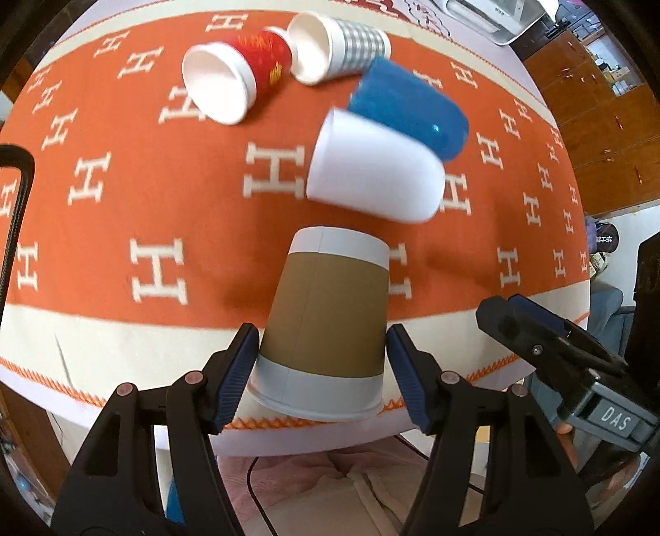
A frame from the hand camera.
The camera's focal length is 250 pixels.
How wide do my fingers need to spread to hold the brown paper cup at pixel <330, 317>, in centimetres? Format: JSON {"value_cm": 5.5}
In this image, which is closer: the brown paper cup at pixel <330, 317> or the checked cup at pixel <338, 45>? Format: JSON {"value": "brown paper cup"}
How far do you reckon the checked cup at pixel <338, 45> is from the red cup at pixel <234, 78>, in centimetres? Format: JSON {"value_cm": 8.9}
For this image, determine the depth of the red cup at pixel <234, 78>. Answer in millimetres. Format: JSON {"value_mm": 134}
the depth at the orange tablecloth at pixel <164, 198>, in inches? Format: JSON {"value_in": 6.4}
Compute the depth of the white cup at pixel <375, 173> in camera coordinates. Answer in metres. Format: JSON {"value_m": 0.150}
